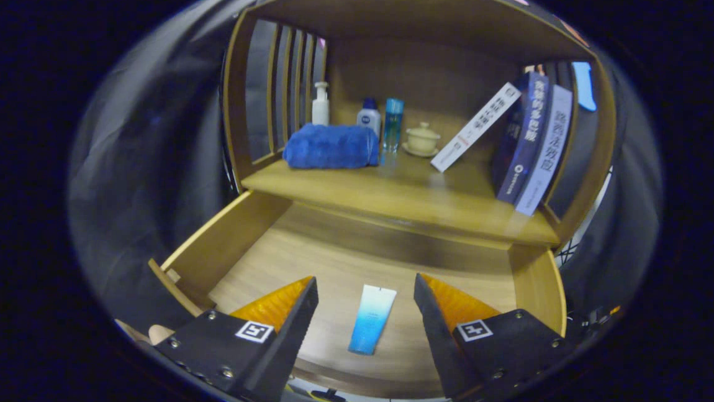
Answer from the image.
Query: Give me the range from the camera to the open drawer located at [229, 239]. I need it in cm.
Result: 27.7 cm
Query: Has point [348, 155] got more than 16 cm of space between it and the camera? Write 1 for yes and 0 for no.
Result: 1
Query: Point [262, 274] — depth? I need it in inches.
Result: 11.1 in
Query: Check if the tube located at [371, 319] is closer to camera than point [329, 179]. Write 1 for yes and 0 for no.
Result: 1
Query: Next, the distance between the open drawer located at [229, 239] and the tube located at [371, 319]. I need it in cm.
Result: 25.3 cm
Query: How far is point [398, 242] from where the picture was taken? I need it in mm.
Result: 359 mm
